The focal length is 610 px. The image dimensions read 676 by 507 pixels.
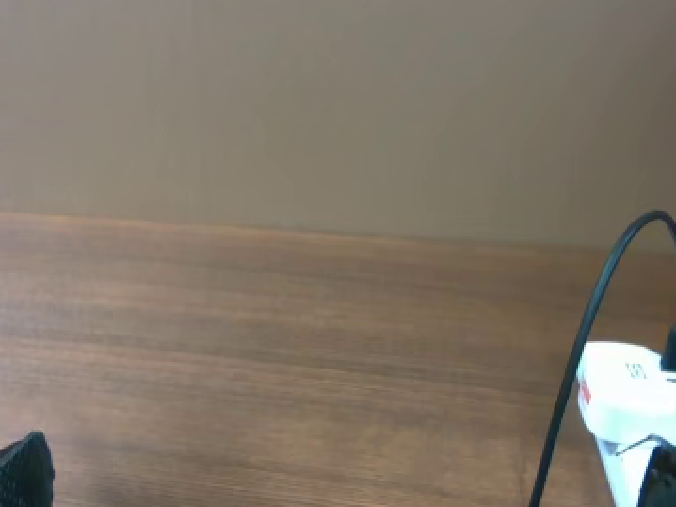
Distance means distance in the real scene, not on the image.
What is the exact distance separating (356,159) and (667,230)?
1.072 ft

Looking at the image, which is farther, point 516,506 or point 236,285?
point 236,285

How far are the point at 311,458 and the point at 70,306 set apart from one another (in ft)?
0.873

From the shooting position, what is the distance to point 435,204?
631 millimetres

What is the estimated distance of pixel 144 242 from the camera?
62.6 cm

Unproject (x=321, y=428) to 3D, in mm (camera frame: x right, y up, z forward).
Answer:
(-10, -109, 381)

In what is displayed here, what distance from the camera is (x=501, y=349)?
0.461 meters

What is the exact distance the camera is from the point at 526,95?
0.574 meters

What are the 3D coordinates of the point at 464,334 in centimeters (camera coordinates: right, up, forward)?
(9.9, -6.4, 47.9)

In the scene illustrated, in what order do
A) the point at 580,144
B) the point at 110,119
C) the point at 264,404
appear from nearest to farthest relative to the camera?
the point at 264,404 → the point at 580,144 → the point at 110,119

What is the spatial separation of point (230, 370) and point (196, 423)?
56 mm

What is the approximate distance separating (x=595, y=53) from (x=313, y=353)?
374 millimetres

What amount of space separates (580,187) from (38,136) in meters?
0.570

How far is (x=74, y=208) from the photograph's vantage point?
2.261ft

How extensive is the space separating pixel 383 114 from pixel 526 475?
370 millimetres

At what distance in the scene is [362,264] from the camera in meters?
0.587

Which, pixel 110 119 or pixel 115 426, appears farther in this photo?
pixel 110 119

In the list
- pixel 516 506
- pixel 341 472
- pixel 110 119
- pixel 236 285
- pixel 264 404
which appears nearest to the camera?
pixel 516 506

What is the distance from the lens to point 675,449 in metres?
0.088

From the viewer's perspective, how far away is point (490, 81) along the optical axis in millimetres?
573

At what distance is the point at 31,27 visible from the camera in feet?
1.992

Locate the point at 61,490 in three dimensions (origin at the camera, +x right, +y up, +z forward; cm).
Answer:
(-15.0, -12.9, 33.3)

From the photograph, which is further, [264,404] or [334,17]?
[334,17]
